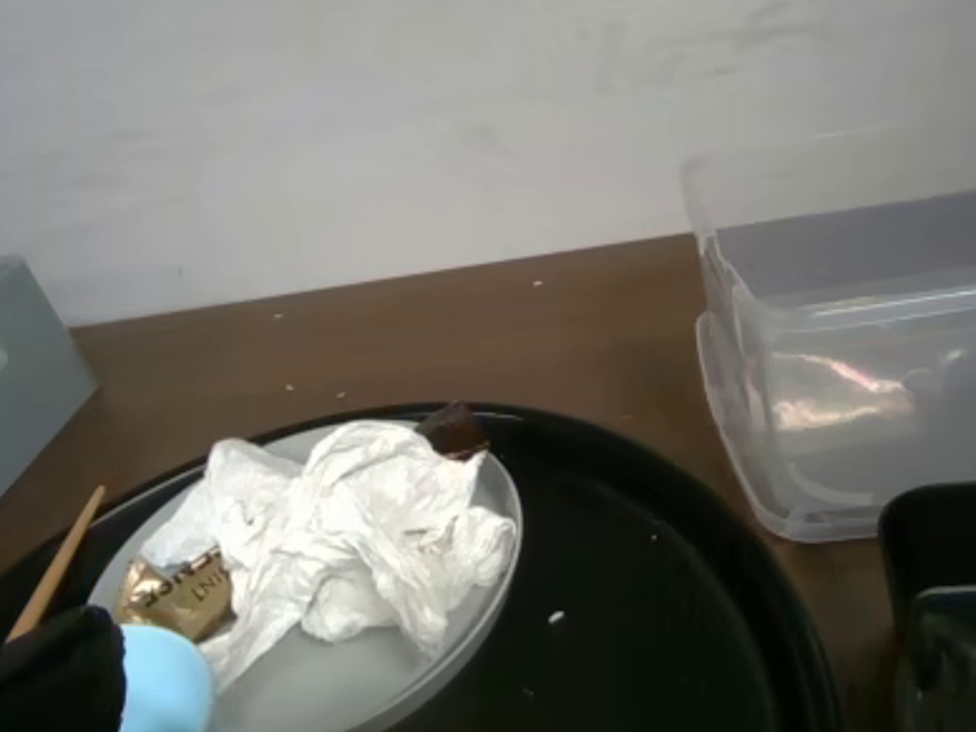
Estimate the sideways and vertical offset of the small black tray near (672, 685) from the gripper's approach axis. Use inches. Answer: 2.2 inches to the right, then 5.8 inches down
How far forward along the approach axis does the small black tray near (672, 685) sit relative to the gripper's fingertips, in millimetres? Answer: 134 millimetres
